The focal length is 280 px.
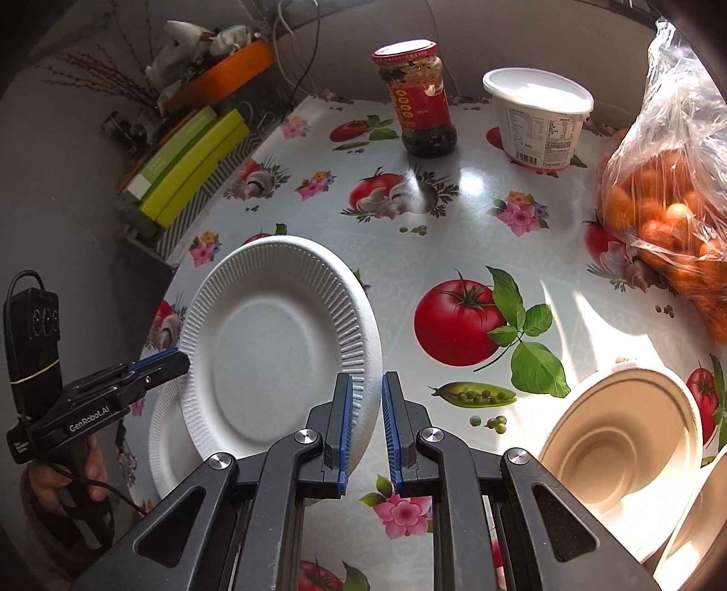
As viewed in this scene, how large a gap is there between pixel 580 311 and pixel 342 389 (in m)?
0.181

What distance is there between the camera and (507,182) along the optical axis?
234 mm

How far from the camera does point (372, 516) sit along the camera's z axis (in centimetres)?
15.6

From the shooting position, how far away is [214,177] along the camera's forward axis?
45.1 cm

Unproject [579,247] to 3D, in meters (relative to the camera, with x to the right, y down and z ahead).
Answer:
(0.184, -0.053, 0.181)

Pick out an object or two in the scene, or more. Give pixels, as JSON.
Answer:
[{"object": "beige paper bowls", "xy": [623, 446]}]

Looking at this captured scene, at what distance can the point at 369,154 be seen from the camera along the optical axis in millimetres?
326

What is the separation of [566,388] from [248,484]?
0.190m

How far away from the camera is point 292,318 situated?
0.547ft

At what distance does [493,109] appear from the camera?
0.971ft

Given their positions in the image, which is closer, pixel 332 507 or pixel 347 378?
pixel 347 378

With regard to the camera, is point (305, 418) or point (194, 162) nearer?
point (305, 418)

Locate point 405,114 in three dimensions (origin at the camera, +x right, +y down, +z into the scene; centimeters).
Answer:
(4.5, -20.4, 24.0)

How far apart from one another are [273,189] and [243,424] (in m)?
0.327

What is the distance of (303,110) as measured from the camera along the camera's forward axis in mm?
400

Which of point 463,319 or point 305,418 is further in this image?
point 463,319

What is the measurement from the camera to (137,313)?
2.952 ft

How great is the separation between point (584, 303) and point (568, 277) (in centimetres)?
2.4
